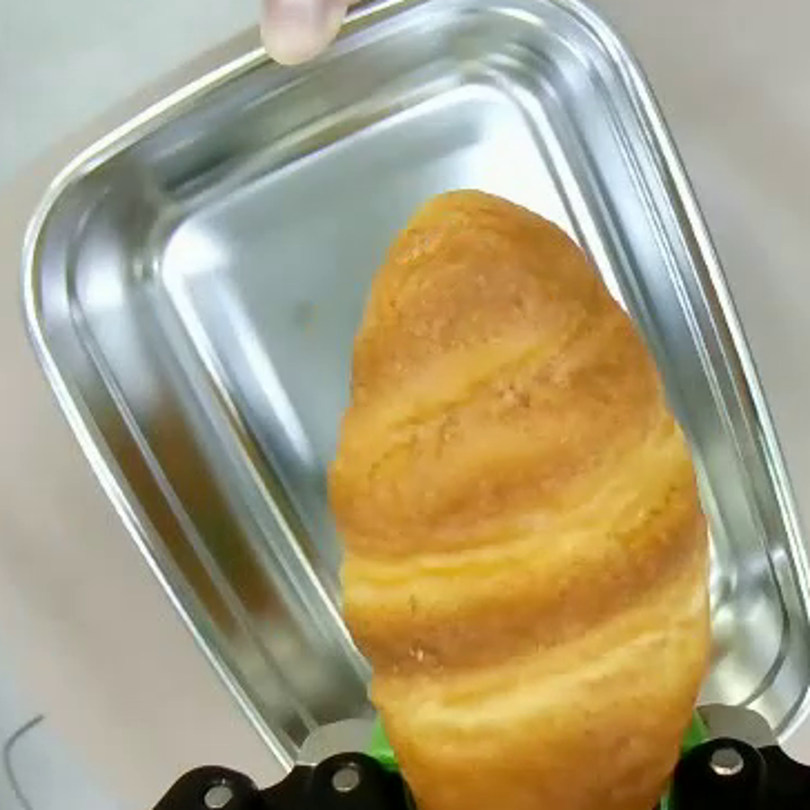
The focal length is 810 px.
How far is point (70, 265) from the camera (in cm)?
15.1
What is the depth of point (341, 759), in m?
0.109
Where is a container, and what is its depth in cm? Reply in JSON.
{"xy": [190, 285], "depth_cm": 19.2}
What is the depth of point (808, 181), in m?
0.192
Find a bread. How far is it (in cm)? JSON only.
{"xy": [515, 557], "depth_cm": 9.9}
